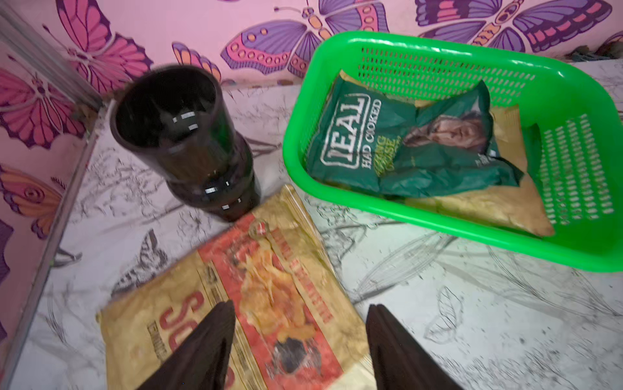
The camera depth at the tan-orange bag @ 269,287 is 27.6 centimeters.
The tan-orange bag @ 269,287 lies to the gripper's left.
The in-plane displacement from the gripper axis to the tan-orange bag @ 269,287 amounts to 4.1 centimeters to the left and 13.8 centimeters down.
